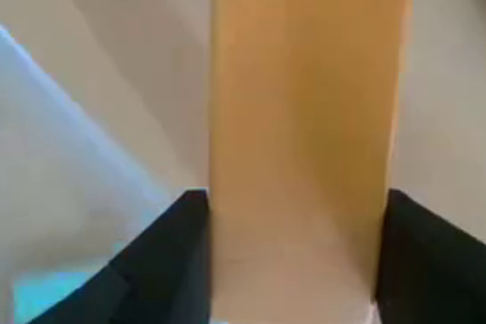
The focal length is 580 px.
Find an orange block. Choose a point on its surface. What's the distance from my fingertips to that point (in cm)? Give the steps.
Where the fingertips would meet: pixel (280, 230), depth: about 10.9 cm
Orange block: pixel (308, 27), depth: about 8.9 cm
Forward = object depth - fingertip depth = 8.9 - 10.9 = -2.0 cm
Right of the fingertips: about 0.2 cm
Down from the fingertips: about -3.5 cm
Straight-line distance = sqrt(forward^2 + right^2 + down^2) = sqrt((-2.0)^2 + 0.2^2 + (-3.5)^2) = 4.0 cm
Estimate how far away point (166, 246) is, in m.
0.083
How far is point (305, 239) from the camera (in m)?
0.097
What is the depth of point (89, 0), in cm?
31.5
